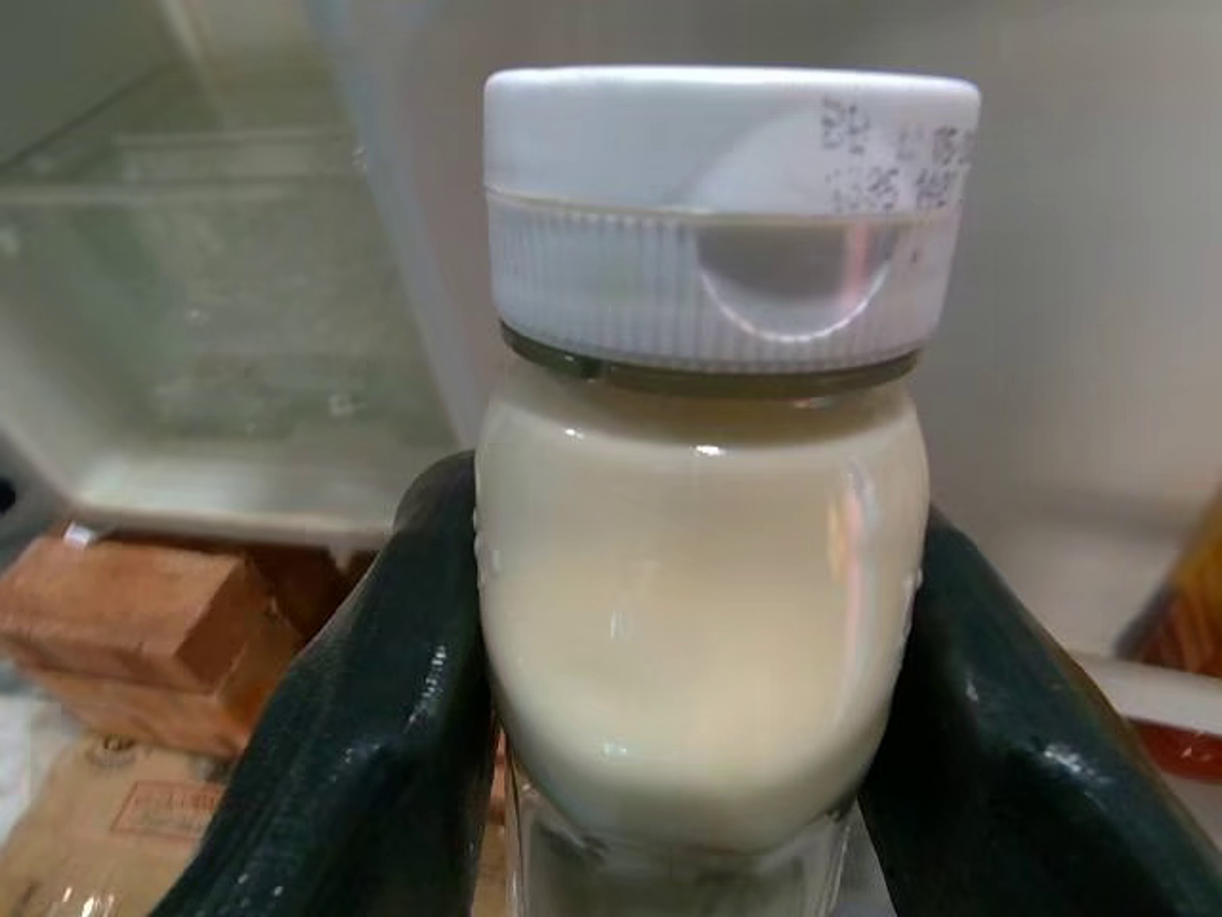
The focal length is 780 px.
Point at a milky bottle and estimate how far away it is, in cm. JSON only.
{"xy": [715, 669], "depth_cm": 5.9}
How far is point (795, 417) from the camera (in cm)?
5.8
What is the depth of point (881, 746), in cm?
7.2
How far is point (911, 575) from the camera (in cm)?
6.5
